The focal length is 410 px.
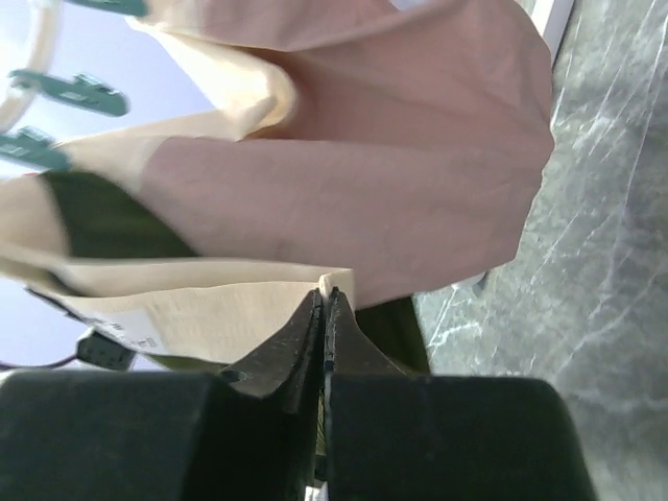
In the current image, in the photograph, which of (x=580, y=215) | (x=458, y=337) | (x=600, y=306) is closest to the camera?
(x=600, y=306)

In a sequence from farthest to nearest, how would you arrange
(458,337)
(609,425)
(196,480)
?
(458,337), (609,425), (196,480)

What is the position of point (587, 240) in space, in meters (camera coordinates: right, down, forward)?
(0.164, -0.005, 0.274)

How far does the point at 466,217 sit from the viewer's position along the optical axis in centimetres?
25.0

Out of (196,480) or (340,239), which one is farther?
(340,239)

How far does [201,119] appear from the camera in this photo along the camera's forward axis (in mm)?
253

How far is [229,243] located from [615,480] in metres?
0.242

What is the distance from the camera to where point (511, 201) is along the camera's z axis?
25.6 centimetres

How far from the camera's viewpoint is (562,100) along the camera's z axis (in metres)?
0.339

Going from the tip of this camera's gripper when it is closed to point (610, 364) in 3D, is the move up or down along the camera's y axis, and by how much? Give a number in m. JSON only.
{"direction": "down", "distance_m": 0.048}

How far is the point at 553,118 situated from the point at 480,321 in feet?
0.641

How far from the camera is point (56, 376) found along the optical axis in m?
0.034

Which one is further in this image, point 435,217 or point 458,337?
point 458,337

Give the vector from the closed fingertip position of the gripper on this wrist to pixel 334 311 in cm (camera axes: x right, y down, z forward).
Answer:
(0.3, 0.0, -3.0)

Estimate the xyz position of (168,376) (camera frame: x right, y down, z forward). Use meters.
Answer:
(-0.015, 0.011, 0.034)

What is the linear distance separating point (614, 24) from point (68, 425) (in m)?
0.382

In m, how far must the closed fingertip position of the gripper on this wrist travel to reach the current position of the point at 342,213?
0.095

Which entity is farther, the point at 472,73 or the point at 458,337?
the point at 458,337

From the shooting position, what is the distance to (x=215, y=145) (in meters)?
0.237

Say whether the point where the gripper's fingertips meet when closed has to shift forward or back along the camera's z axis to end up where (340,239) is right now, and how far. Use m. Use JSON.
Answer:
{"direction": "forward", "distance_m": 0.086}

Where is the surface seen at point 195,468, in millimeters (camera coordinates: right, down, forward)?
(-11, 17, 31)

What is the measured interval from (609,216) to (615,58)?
0.117 m

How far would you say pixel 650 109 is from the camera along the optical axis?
0.794 ft

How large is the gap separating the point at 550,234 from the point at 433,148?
0.137 meters

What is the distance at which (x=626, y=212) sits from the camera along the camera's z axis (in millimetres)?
244

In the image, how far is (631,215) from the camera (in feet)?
0.785

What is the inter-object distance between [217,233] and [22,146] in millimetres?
146
